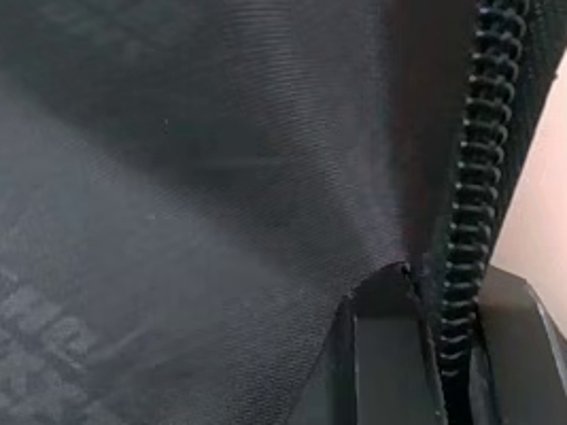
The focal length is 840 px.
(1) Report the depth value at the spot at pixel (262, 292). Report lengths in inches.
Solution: ~4.3 inches
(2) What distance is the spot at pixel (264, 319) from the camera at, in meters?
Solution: ~0.108 meters
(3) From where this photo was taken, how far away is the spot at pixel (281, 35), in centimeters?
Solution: ~12.2 centimeters
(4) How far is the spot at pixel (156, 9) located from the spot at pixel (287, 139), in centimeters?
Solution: ~3.3 centimeters
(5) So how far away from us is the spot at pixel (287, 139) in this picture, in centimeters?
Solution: ~11.5 centimeters
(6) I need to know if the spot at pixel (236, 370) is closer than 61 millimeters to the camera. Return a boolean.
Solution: false
